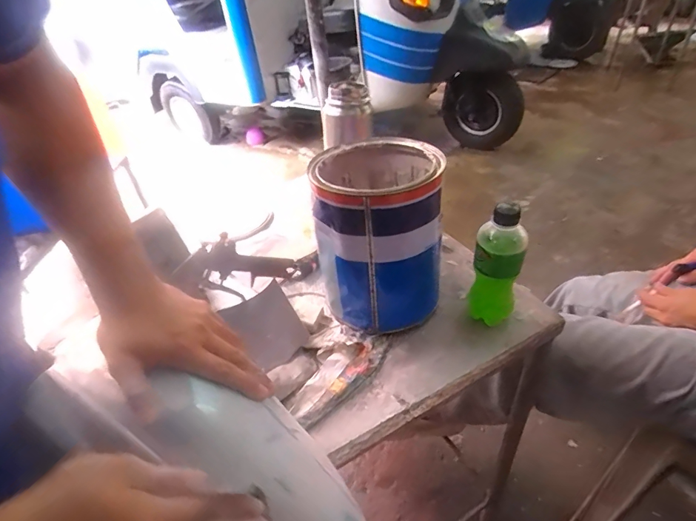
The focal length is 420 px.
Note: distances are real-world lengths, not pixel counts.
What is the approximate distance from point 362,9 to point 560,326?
1.870 metres

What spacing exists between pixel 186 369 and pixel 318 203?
0.232 m

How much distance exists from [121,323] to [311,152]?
8.123 ft

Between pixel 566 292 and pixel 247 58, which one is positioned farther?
pixel 247 58

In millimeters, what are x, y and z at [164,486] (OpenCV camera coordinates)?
(-144, 178, 332)

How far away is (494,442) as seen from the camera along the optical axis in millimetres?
1164

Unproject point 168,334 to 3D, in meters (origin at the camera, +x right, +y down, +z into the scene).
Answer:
(-0.171, 0.070, 0.403)

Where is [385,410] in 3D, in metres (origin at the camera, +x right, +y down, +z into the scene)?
(0.042, 0.170, 0.479)

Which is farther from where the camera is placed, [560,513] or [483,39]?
[483,39]

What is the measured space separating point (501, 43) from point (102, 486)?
226.8 cm

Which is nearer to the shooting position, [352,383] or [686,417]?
[352,383]

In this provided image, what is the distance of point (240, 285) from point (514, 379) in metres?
0.468

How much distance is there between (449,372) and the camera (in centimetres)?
51.6

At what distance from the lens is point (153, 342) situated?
0.397m

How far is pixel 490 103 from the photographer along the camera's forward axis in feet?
7.431

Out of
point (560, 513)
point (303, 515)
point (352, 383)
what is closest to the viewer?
point (303, 515)

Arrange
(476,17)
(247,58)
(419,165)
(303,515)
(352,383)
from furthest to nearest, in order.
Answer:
1. (247,58)
2. (476,17)
3. (419,165)
4. (352,383)
5. (303,515)

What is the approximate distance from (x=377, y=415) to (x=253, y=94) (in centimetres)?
250.4

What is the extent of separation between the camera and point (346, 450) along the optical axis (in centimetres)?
45.5

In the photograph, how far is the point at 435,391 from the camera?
494 mm

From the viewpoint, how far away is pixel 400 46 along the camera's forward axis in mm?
1971

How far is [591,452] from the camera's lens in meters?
1.126

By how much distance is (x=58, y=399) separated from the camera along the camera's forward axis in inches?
15.47
